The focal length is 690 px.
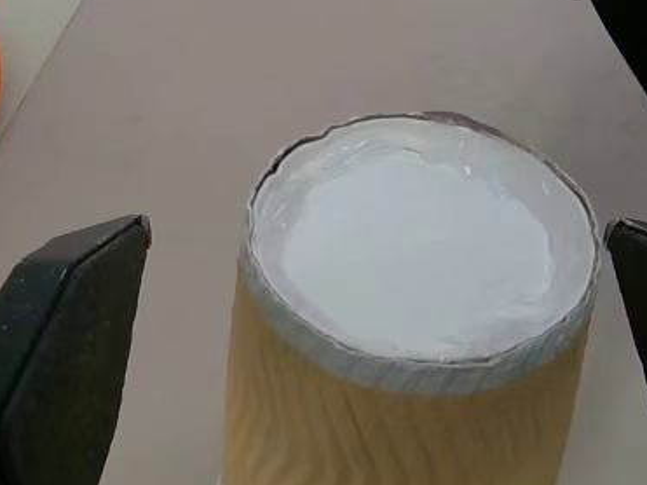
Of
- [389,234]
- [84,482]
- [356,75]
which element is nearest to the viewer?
[84,482]

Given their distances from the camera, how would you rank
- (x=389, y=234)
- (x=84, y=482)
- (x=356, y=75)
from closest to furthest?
(x=84, y=482) → (x=389, y=234) → (x=356, y=75)

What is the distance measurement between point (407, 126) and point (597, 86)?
343mm

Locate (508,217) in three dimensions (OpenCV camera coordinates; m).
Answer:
(0.027, -0.004, 0.100)

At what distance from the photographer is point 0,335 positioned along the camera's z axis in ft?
0.22

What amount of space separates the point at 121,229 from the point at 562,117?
34.1 centimetres

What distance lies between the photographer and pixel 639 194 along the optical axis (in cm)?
34.2

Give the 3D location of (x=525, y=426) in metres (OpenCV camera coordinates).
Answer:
(0.029, 0.026, 0.100)

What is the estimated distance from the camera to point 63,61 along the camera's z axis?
1.376 ft

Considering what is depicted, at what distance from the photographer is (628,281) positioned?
98mm

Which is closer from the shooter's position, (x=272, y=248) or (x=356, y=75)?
(x=272, y=248)

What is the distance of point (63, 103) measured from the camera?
38.9cm

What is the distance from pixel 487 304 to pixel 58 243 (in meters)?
0.06

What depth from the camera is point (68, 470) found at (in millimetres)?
73

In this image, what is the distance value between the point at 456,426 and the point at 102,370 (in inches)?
1.75

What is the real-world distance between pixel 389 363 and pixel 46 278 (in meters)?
0.04

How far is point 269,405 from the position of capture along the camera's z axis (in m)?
0.10

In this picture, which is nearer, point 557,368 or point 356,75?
point 557,368

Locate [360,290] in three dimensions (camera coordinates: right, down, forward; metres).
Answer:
(0.005, 0.006, 0.090)

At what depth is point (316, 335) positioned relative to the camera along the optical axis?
0.09 metres

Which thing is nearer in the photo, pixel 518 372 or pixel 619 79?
pixel 518 372

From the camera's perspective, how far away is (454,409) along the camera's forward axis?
0.09 m

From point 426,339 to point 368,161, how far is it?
0.03 meters
